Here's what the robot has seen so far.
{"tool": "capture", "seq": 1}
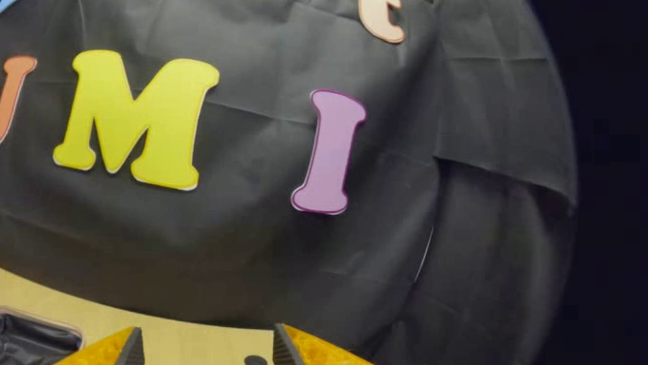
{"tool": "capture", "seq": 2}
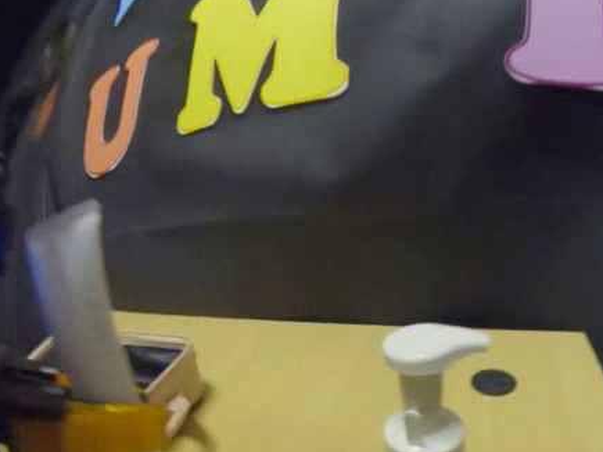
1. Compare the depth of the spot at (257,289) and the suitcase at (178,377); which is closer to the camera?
suitcase at (178,377)
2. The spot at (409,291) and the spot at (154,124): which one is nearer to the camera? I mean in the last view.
spot at (409,291)
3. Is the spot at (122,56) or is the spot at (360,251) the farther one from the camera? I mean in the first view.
spot at (360,251)
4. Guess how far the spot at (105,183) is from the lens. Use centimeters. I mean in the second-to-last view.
59
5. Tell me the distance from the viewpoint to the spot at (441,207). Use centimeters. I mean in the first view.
103
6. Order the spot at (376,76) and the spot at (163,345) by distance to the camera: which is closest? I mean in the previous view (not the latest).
spot at (163,345)
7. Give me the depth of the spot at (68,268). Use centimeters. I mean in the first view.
58
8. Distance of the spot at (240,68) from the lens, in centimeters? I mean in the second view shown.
73
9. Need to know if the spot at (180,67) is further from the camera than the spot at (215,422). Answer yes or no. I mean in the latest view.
yes
